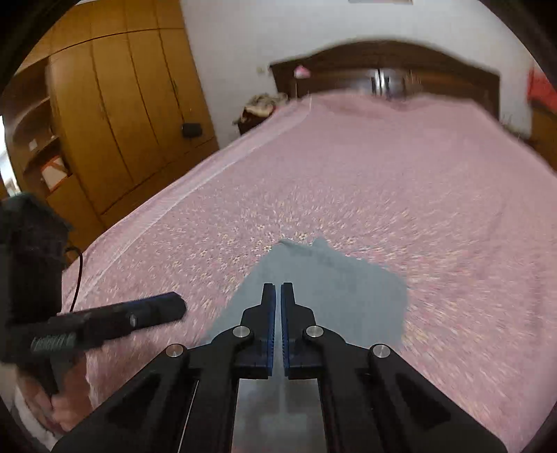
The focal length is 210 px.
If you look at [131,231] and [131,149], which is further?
[131,149]

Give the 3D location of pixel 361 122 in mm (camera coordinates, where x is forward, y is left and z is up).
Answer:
(919, -418, 578)

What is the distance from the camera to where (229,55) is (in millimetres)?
1863

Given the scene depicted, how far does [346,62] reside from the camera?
4.791 feet

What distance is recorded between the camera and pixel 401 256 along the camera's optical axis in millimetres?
258

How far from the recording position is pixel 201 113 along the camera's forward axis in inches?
93.70

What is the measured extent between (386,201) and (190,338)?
0.39m

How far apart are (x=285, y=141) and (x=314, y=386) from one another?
84.4 centimetres

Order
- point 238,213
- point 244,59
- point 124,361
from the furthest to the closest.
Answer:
point 244,59 → point 238,213 → point 124,361

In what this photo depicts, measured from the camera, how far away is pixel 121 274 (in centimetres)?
37.3

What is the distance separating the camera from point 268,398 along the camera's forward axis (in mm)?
165

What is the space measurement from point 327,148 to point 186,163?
2.23 meters

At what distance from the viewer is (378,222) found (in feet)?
1.06

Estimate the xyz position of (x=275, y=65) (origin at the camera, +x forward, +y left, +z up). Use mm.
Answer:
(1760, 34, 1824)

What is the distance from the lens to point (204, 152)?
2594 mm

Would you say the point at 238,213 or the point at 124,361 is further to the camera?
the point at 238,213

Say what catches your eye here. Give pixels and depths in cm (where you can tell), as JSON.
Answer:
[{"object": "wardrobe", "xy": [114, 104]}, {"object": "pants", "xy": [323, 289], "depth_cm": 24.8}, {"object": "dark wooden headboard", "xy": [382, 66], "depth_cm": 132.7}]

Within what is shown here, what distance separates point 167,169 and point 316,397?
2.53 metres
